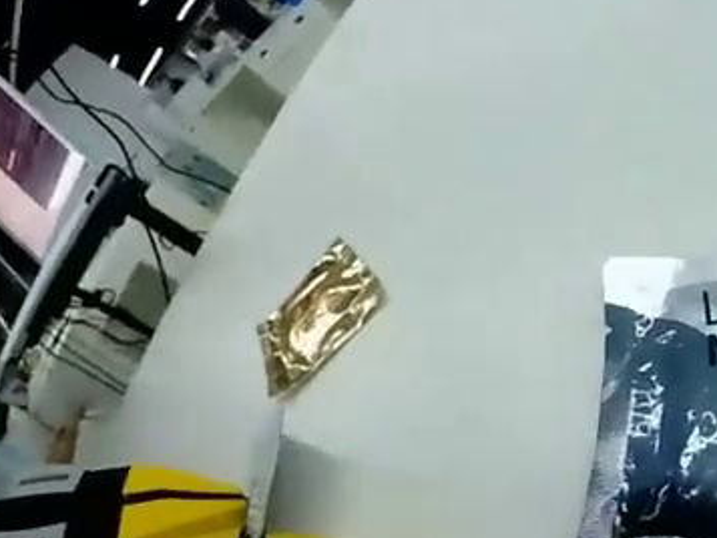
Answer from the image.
- Range to the point at <507, 139> in inches?
- ~6.4 inches
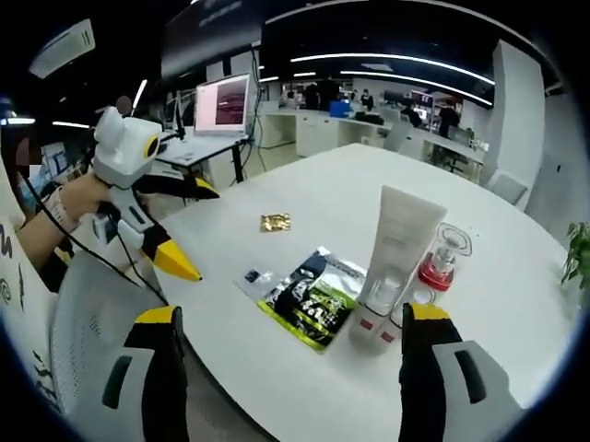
- Range to the tall white tube at <401, 239> in inches?
- ~6.2 inches
